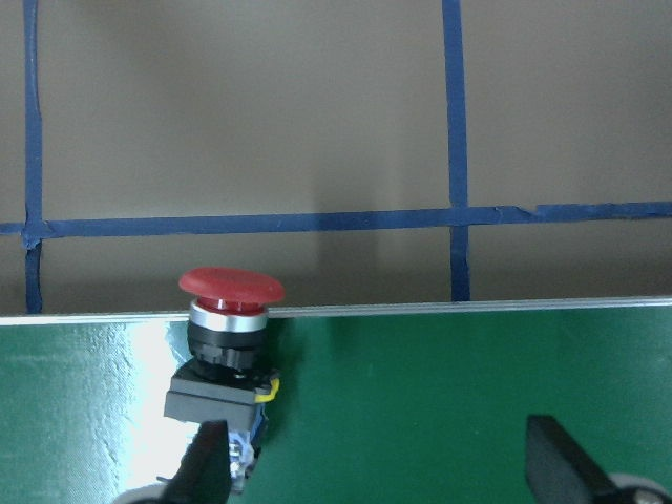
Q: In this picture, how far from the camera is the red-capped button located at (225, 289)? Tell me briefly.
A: The red-capped button located at (225, 289) appears at a camera distance of 19 cm.
